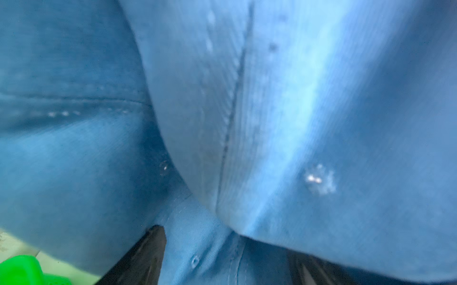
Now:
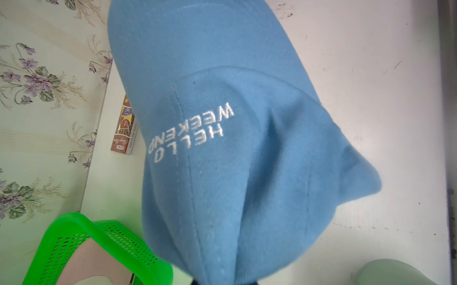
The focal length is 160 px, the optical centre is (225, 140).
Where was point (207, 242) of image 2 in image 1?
moved
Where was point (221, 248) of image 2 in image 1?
moved
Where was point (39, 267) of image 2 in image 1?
out of view
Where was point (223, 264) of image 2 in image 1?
moved
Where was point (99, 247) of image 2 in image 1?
out of view
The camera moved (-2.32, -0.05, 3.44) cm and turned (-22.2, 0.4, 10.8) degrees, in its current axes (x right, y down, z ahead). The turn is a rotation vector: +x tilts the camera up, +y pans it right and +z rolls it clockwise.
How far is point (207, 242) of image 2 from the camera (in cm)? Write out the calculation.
Match in image 1: it moved, so can't triangulate
Estimated depth ≈ 4.8 cm
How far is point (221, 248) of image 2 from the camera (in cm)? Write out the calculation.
Match in image 1: it moved, so can't triangulate
Estimated depth ≈ 4.8 cm
